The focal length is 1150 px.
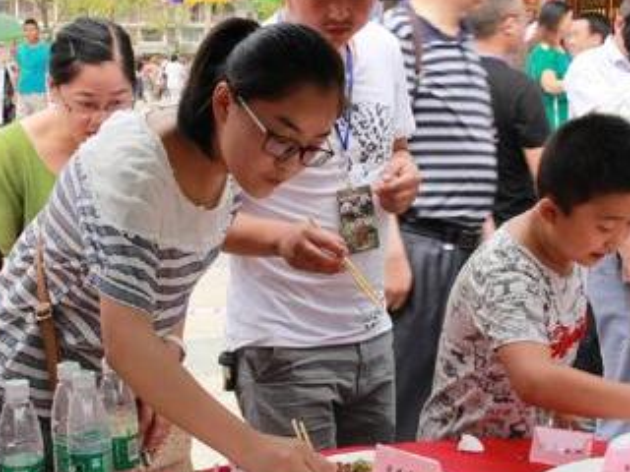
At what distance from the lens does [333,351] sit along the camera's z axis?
6.97 ft

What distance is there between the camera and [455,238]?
2718 millimetres

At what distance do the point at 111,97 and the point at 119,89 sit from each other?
0.08ft

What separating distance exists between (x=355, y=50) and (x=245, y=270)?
1.68 feet

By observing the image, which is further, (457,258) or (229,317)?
(457,258)

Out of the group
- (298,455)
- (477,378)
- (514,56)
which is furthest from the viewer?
(514,56)

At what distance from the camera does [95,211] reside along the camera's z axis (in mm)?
1485

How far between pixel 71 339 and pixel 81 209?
0.22 meters

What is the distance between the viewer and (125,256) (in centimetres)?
146

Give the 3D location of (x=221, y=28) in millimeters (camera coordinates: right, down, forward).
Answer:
(-130, -288, 1585)

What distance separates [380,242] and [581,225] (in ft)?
1.63

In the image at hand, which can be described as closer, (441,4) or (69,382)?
(69,382)

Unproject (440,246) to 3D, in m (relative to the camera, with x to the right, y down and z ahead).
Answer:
(0.29, 0.03, 2.70)

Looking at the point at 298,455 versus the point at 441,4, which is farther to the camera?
the point at 441,4

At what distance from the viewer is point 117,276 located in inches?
57.2

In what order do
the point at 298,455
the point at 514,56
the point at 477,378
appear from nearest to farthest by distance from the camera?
1. the point at 298,455
2. the point at 477,378
3. the point at 514,56

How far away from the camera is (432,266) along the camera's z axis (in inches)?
106

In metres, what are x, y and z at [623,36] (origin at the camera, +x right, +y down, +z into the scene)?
(1.04, -0.67, 3.90)

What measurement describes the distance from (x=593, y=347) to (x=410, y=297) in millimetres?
1166

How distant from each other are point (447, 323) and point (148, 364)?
2.37ft

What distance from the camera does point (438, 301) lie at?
2.67 metres

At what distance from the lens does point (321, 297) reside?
7.03ft

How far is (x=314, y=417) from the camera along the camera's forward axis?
210 centimetres
